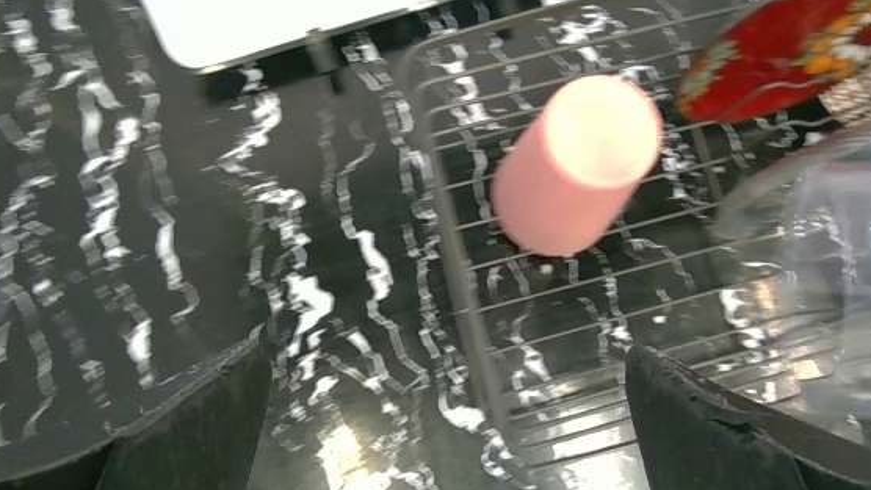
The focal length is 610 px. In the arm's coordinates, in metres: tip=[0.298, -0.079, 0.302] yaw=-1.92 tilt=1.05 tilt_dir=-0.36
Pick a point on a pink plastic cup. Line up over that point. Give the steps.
Pink plastic cup: at (577, 162)
Going straight down, the gripper lands at: (445, 377)
Gap right in the image ≈ 0.064 m
Gap up in the image ≈ 0.103 m
Image right, in the arm's axes = (cos(yaw), sin(yaw)) = (cos(-1.92), sin(-1.92)) = (-0.342, -0.940)
Image up, in the arm's axes = (-sin(yaw), cos(yaw)) = (0.940, -0.342)
Move = gap right × image right + gap up × image up = 0.064 × (-0.342, -0.940) + 0.103 × (0.940, -0.342) = (0.075, -0.095) m
Target = tip + move = (0.298, -0.079) + (0.075, -0.095) = (0.373, -0.174) m
Distance to move = √(0.075² + (-0.095)²) = 0.121 m
Lined up to begin with (within 0.02 m)? 0.121 ≥ 0.02, so no
